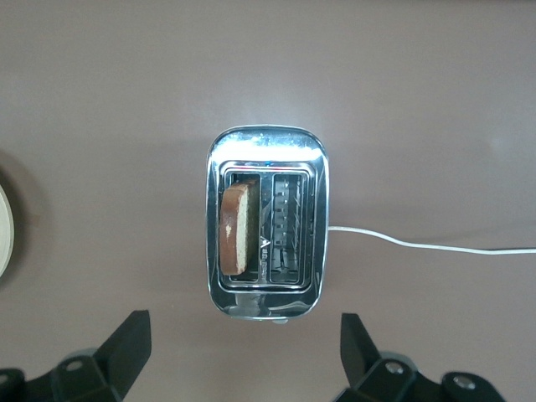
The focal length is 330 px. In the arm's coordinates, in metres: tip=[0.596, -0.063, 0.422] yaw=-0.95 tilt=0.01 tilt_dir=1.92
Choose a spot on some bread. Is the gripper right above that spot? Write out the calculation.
Bread: pixel (237, 228)
Spot straight below the gripper: (261, 227)
Error right in the picture ≈ -0.025 m
Error up in the picture ≈ 0.009 m
Picture right, in the arm's axes = (cos(yaw), sin(yaw)) = (cos(-0.95), sin(-0.95)) = (0.582, -0.813)
Picture up, in the arm's axes = (-sin(yaw), cos(yaw)) = (0.813, 0.582)
Move = error right × picture right + error up × picture up = -0.025 × (0.582, -0.813) + 0.009 × (0.813, 0.582) = (-0.007, 0.026) m
New position = tip + move = (0.596, -0.063) + (-0.007, 0.026) = (0.589, -0.037) m
Distance to move = √((-0.007)² + 0.026²) = 0.027 m
Lined up (within 0.02 m)? 0.027 ≥ 0.02, so no
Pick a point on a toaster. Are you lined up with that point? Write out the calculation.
Toaster: pixel (269, 151)
Spot straight below the gripper: (261, 227)
Error right in the picture ≈ 0.010 m
Error up in the picture ≈ 0.095 m
Picture right, in the arm's axes = (cos(yaw), sin(yaw)) = (cos(-0.95), sin(-0.95)) = (0.582, -0.813)
Picture up, in the arm's axes = (-sin(yaw), cos(yaw)) = (0.813, 0.582)
Move = error right × picture right + error up × picture up = 0.010 × (0.582, -0.813) + 0.095 × (0.813, 0.582) = (0.083, 0.047) m
New position = tip + move = (0.596, -0.063) + (0.083, 0.047) = (0.679, -0.016) m
Distance to move = √(0.083² + 0.047²) = 0.095 m
Lined up (within 0.02 m)? 0.095 ≥ 0.02, so no
